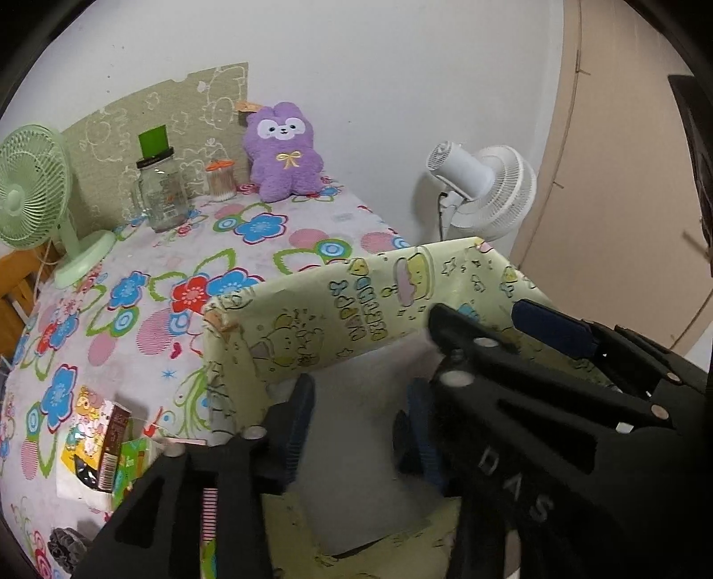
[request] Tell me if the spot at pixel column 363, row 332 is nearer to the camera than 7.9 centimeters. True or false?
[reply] false
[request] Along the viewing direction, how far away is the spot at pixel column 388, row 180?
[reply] 68.7 centimeters
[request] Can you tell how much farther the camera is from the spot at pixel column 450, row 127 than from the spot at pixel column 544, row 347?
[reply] 48.3 centimeters
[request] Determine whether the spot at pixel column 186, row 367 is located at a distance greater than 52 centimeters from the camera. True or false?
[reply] false
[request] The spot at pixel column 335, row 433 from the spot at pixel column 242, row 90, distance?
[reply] 60.7 centimeters
